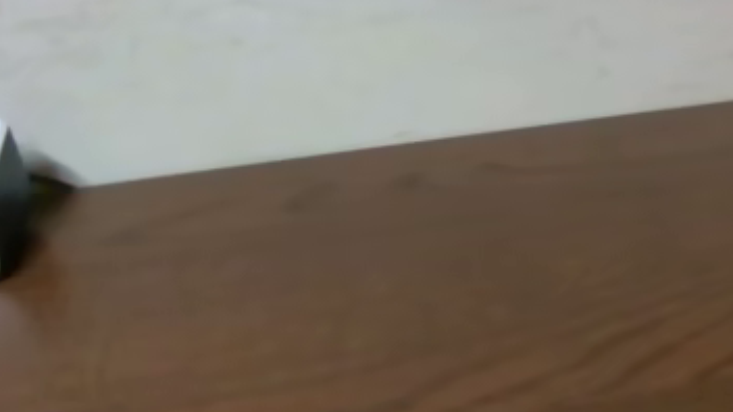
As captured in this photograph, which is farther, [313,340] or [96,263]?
[96,263]

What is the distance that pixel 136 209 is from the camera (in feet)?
1.83

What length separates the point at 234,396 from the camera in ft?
1.15

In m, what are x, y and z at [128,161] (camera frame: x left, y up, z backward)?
(0.206, 0.038, -0.603)

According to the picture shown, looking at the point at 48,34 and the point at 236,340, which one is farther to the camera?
the point at 48,34

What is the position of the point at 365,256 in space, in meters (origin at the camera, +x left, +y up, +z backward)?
(0.000, -0.034, -0.454)

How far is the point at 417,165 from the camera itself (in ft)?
1.89

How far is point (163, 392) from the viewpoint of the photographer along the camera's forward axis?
35.9cm

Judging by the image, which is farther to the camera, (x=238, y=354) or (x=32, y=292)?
(x=32, y=292)

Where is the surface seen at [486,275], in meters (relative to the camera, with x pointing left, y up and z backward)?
(-0.076, -0.044, -0.420)

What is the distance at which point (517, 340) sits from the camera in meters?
0.36

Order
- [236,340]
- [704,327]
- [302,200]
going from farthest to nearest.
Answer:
[302,200] > [236,340] > [704,327]

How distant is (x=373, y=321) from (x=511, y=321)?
7.9 cm

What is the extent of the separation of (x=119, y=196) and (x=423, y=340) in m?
0.33

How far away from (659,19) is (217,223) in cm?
42.5

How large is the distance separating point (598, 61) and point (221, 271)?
386 mm

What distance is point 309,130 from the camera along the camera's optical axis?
608 mm

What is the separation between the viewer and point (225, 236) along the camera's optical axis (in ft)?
1.65

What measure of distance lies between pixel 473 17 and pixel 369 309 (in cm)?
29.9

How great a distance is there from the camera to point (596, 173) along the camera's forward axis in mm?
528

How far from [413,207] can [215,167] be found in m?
0.20

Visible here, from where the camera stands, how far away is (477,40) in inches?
23.19

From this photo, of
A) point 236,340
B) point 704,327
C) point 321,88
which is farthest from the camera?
point 321,88
